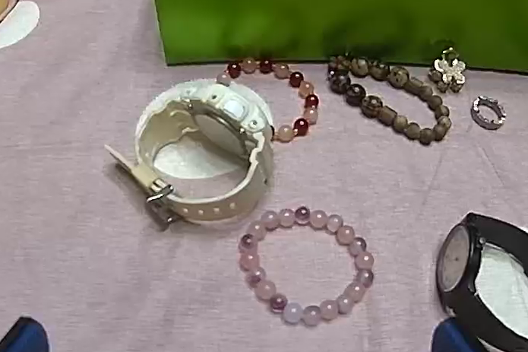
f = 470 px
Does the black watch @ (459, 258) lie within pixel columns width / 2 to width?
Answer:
yes
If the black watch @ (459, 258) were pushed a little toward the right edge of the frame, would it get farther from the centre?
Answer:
yes
